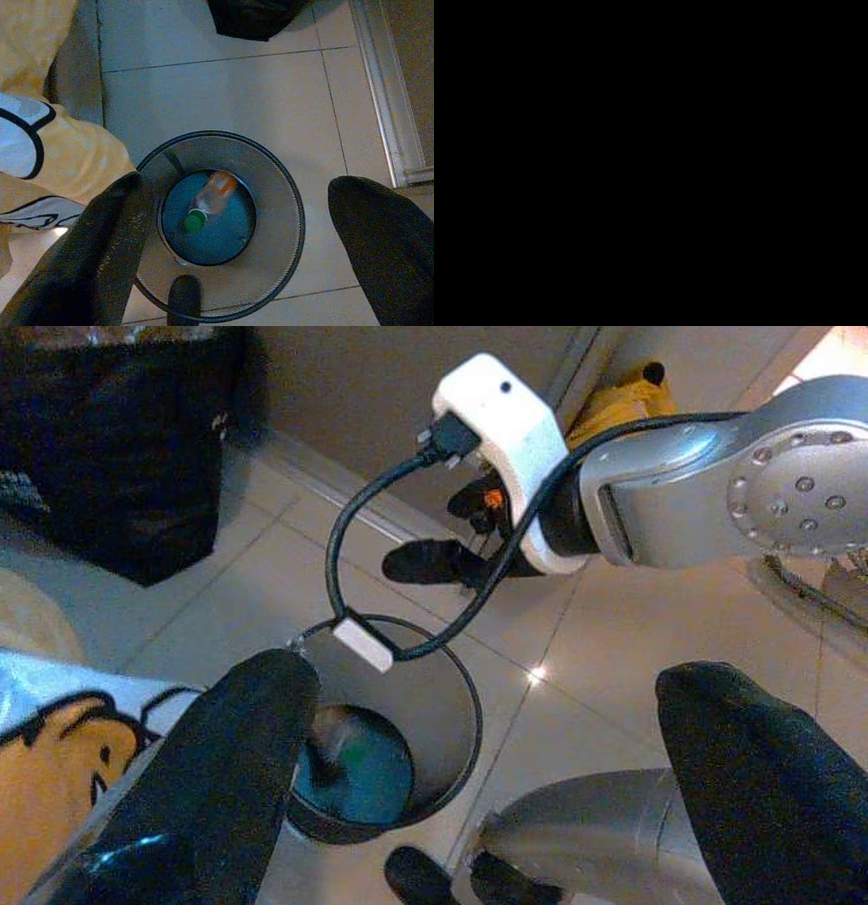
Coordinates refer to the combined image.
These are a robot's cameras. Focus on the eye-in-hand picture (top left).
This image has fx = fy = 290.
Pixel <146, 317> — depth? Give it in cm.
67.1cm
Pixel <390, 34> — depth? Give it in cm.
68.7cm
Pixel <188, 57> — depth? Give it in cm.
71.9cm
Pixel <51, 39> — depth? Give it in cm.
31.3cm
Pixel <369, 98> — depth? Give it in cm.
72.3cm
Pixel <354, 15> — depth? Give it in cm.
74.3cm
